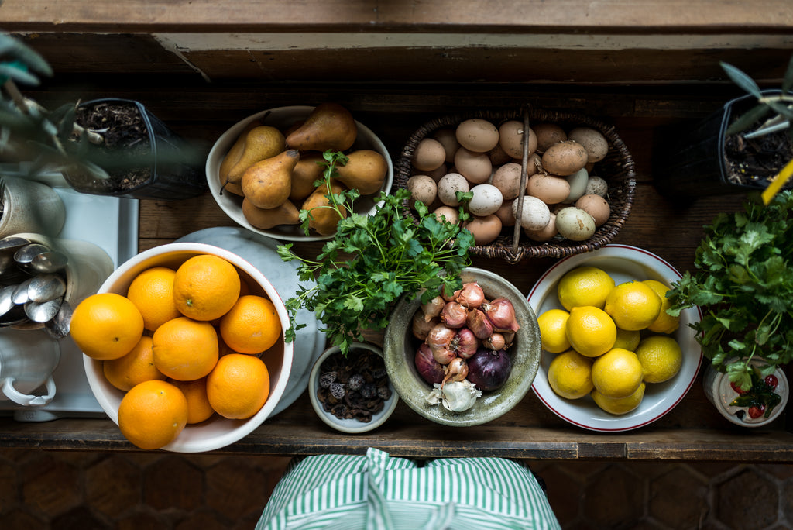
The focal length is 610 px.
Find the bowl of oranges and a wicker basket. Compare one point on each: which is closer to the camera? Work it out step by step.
Bowl of oranges: at (184, 348), depth ≈ 68.9 cm
Wicker basket: at (603, 168), depth ≈ 87.4 cm
Compare the depths: 68.9 < 87.4
Answer: bowl of oranges
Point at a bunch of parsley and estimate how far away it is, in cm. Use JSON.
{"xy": [374, 262], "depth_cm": 72.9}
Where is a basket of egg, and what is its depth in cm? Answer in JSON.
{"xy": [523, 180], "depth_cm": 80.0}
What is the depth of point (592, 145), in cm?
82.5
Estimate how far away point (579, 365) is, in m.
0.84
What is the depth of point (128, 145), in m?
0.75
